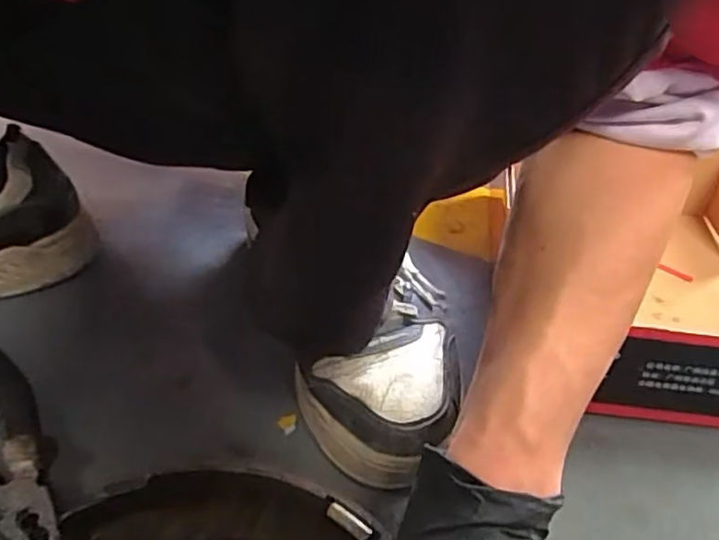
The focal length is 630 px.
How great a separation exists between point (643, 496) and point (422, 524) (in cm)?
19.7

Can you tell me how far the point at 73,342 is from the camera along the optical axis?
19.25 inches

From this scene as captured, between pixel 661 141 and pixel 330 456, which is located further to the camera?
pixel 330 456

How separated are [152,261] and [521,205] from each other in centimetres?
34.6

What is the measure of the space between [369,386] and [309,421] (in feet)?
0.166

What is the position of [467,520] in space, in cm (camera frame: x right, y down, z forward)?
(4.7, 10.4, 26.8)

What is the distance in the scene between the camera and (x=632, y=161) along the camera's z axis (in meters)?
0.299

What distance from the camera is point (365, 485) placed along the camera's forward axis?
39.2 cm

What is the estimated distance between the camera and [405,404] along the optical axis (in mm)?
382

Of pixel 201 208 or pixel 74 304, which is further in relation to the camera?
pixel 201 208

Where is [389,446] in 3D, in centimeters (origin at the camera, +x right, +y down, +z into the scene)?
(2.1, 10.1, 37.6)

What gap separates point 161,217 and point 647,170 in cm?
45.1

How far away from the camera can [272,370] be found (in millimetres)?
460

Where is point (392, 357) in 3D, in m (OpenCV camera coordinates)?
(0.024, 0.054, 0.404)

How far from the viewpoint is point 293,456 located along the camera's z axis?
419 mm

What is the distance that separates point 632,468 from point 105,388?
13.95 inches

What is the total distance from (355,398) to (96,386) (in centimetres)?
18.5

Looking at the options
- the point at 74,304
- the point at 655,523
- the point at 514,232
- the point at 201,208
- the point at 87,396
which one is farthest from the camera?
the point at 201,208

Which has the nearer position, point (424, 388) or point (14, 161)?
point (424, 388)

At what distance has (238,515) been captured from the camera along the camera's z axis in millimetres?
359

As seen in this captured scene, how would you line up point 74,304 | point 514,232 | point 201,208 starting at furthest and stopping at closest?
point 201,208, point 74,304, point 514,232

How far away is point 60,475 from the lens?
1.363 ft

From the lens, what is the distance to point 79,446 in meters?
0.431
